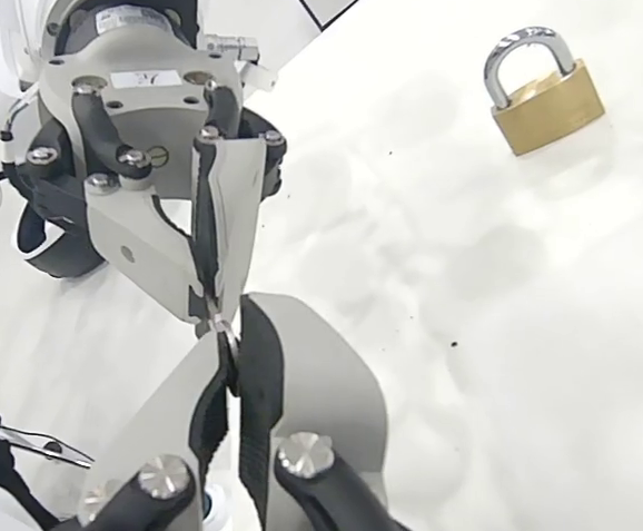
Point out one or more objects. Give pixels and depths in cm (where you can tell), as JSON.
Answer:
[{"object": "brass padlock", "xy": [543, 92], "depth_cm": 27.7}, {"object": "key", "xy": [216, 322]}]

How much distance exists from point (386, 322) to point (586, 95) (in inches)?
5.37

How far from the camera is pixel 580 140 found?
11.06 inches

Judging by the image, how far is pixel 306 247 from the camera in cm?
37.5

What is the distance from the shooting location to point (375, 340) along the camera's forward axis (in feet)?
0.94

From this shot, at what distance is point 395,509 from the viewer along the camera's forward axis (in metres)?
0.23

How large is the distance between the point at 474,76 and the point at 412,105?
0.139ft

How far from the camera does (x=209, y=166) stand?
153 mm

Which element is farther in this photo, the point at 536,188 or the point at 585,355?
the point at 536,188

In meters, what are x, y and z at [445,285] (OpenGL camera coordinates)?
(0.064, -0.011, -0.281)

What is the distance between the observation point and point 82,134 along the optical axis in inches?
6.44

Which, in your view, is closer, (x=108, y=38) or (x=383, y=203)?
(x=108, y=38)

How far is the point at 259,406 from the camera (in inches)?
4.33

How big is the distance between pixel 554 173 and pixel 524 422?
0.407 feet

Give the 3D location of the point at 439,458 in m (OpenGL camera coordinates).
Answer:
(0.052, -0.081, -0.228)

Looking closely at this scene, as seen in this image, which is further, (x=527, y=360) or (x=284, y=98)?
(x=284, y=98)

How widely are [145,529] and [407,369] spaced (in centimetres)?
20.6

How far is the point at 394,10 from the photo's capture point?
0.48m
